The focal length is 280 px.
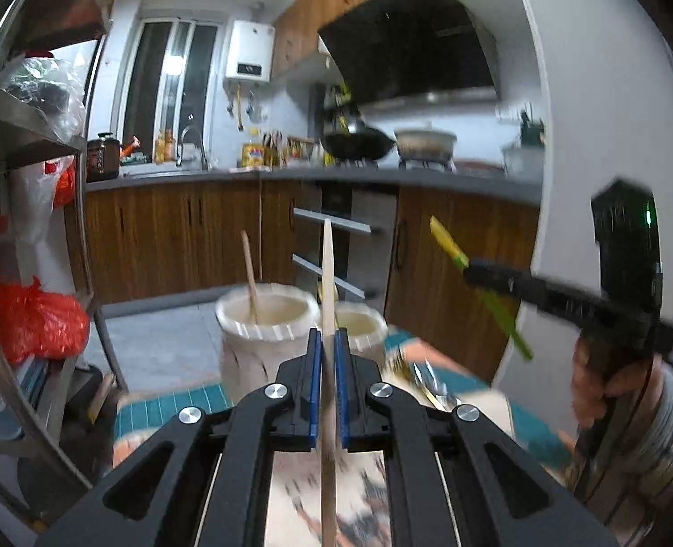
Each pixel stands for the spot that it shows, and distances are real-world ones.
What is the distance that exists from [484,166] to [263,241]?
131.5cm

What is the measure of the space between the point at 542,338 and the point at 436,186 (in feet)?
1.43

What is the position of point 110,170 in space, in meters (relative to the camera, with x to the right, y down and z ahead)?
(-1.295, -0.594, 1.100)

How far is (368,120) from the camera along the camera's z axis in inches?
60.35

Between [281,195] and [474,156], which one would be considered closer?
[474,156]

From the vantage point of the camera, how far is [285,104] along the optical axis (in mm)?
1768

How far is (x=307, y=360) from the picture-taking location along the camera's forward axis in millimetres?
95

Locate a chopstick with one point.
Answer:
(328, 291)

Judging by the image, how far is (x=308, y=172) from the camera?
1.07m

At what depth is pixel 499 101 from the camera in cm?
84.9

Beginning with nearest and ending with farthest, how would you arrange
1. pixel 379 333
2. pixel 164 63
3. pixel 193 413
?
pixel 193 413 → pixel 379 333 → pixel 164 63

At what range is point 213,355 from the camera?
1.12 meters

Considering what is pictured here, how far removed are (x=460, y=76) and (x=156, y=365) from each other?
1.83 meters

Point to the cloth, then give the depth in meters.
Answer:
[168, 409], 0.230 meters

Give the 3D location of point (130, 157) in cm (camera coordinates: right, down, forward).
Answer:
(-150.7, -85.7, 147.6)

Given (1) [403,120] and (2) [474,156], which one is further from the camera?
(1) [403,120]

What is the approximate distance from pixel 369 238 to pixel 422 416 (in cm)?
82.3

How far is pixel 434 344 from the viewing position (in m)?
0.71

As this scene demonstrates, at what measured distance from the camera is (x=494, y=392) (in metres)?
0.30

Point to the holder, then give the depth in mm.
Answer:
(266, 309), 245 mm
